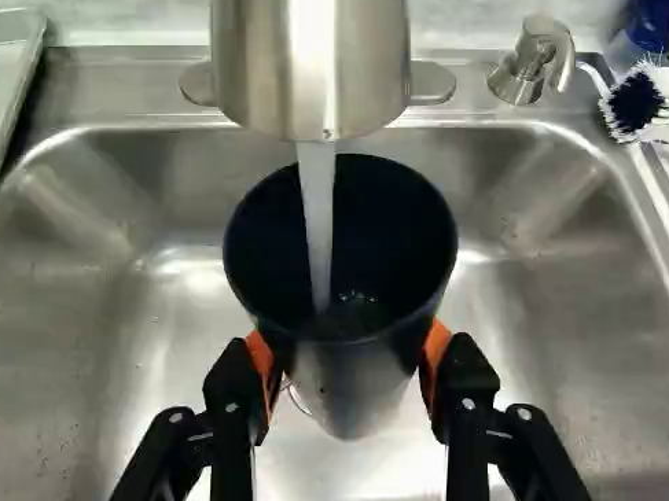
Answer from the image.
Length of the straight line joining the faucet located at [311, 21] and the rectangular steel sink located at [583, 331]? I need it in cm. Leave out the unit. 38.5
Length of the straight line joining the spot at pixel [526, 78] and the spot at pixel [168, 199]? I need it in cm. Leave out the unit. 38.8
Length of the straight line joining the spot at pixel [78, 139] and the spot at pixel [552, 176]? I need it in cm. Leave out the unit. 44.8
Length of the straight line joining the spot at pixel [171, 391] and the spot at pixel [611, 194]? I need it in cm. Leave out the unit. 50.8
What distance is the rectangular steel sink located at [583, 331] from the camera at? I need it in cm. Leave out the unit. 32.2
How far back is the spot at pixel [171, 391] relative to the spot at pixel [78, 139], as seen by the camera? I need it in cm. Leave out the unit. 9.4
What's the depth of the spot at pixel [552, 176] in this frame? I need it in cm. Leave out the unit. 32.7
